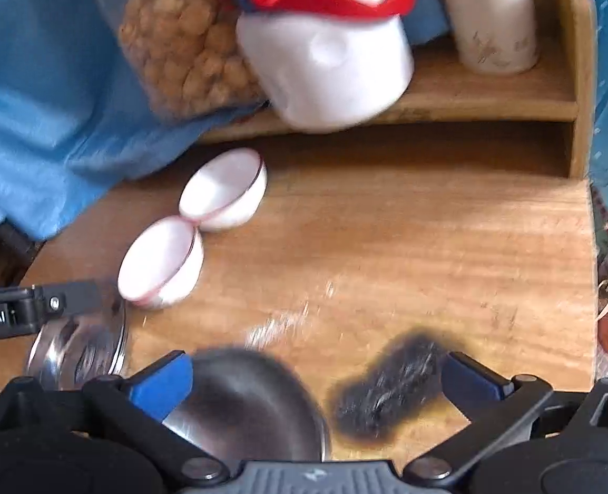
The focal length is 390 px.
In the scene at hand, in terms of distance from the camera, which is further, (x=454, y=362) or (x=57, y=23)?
(x=57, y=23)

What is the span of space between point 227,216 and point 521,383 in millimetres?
281

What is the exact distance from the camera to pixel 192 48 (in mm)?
298

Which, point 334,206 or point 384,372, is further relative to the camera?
point 334,206

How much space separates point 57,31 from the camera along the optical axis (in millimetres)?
349

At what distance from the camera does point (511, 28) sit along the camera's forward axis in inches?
8.14

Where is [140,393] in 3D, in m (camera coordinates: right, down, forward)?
(-0.043, 0.037, 0.090)

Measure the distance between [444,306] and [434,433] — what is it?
0.080 metres

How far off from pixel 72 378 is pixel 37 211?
33.4 centimetres

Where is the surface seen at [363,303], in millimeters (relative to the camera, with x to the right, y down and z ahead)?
(39, 37, 253)

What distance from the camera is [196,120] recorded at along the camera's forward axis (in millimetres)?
374

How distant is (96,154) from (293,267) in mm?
371

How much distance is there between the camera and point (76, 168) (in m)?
0.531

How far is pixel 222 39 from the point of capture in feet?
0.967

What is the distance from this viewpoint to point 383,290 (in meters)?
0.253

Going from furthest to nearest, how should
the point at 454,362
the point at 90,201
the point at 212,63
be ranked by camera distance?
the point at 90,201 → the point at 212,63 → the point at 454,362

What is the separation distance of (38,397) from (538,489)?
4.00 inches

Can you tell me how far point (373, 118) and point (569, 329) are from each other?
19.5cm

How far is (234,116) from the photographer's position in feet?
1.138

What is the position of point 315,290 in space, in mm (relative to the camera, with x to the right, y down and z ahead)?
(8, 31, 276)

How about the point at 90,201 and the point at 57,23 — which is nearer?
the point at 57,23

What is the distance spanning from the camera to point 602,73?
0.244 meters

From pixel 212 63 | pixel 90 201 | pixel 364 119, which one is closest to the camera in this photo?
pixel 364 119
